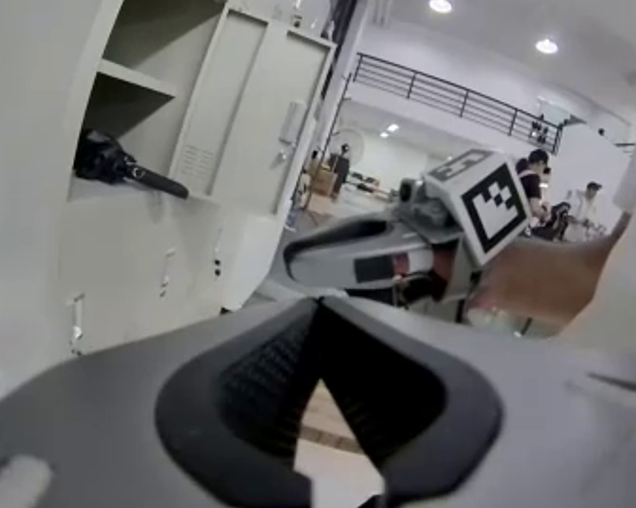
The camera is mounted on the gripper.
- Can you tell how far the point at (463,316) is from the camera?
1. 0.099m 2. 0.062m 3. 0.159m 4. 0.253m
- 4
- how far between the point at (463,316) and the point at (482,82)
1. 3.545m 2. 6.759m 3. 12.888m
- 2
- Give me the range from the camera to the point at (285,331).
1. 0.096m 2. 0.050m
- 1
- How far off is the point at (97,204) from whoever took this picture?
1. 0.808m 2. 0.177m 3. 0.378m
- 3
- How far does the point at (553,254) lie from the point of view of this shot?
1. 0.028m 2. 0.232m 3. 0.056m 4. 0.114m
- 2
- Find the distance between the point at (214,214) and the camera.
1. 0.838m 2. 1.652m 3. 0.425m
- 1
